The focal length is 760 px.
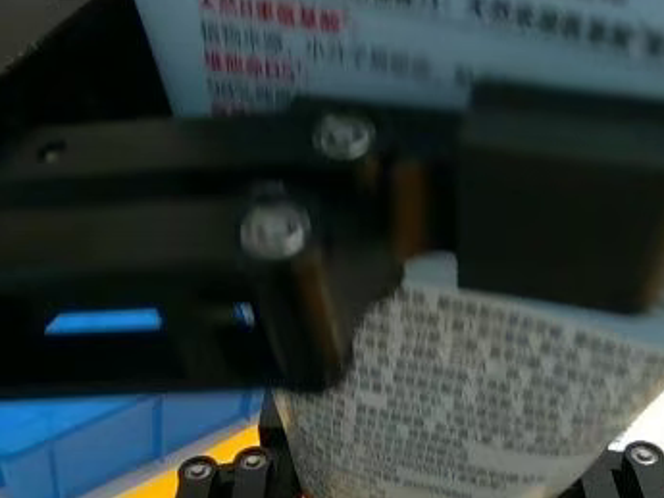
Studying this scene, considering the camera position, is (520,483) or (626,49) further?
(520,483)

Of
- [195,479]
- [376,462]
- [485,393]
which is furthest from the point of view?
[195,479]

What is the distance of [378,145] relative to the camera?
0.064m

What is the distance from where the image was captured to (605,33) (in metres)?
0.056

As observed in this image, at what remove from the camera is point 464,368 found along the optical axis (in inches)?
3.51

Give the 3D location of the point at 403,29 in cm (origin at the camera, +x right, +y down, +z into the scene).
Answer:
(0.6, -1.8, 6.2)

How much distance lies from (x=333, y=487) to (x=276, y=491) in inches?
0.80

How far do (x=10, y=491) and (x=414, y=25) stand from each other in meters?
0.305

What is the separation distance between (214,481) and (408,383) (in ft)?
0.229

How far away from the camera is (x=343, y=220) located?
66 mm

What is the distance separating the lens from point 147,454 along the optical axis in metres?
0.343

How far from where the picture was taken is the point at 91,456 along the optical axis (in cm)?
31.8

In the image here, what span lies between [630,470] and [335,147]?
109 mm

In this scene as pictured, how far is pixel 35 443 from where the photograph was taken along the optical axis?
0.916 ft

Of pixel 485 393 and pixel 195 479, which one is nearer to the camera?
pixel 485 393

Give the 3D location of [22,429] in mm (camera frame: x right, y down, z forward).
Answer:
(-113, 66, 281)

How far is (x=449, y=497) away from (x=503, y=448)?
0.019 meters

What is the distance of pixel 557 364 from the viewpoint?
85 mm

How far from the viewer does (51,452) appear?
29.8 cm

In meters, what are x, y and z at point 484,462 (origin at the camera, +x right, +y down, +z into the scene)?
(0.022, 0.031, 0.106)

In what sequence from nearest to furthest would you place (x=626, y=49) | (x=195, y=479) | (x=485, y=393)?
(x=626, y=49)
(x=485, y=393)
(x=195, y=479)

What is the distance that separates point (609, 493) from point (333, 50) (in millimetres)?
109

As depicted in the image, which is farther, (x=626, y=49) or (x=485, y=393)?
(x=485, y=393)
